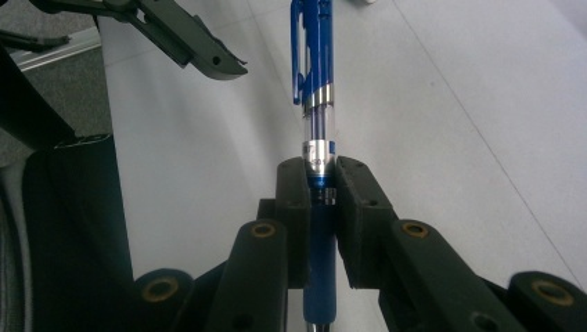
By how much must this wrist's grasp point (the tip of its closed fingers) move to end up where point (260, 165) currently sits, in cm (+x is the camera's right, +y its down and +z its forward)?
(-2.7, -0.7, 5.7)

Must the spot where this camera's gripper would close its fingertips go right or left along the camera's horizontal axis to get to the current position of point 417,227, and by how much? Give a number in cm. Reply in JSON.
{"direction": "right", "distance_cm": 2.0}

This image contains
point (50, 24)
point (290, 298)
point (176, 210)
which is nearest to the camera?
point (290, 298)

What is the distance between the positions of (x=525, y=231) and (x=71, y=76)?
135.6 centimetres

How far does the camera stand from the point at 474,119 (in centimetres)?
16.9

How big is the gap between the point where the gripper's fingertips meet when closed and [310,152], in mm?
24

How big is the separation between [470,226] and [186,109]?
0.17 meters

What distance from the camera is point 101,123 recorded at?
3.321 feet

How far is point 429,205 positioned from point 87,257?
26.7 centimetres

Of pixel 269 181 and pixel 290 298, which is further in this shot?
pixel 269 181

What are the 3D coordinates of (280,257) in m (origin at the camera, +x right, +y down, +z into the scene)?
(-0.003, 0.018, 0.060)

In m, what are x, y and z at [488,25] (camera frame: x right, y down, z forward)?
(0.124, -0.089, 0.190)

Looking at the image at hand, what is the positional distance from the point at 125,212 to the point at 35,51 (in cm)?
139.8

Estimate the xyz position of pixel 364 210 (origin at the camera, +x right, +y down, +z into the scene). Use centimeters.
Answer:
(1.7, 1.1, 7.1)

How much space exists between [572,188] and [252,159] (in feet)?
0.55

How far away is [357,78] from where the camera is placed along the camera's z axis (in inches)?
7.25

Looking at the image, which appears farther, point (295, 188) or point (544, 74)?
point (544, 74)

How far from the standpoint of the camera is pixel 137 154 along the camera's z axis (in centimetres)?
17.7

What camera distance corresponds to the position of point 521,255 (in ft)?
0.47

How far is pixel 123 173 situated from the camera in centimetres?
17.4

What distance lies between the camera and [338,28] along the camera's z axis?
0.20m

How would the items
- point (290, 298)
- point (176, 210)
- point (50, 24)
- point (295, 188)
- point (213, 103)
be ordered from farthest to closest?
point (50, 24)
point (213, 103)
point (176, 210)
point (290, 298)
point (295, 188)

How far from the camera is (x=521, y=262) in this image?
0.14 metres

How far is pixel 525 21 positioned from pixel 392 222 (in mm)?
200

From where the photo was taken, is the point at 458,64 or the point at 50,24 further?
the point at 50,24

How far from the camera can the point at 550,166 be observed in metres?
0.16

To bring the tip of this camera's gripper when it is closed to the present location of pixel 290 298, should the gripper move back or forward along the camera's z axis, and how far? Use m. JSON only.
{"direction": "forward", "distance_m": 0.029}
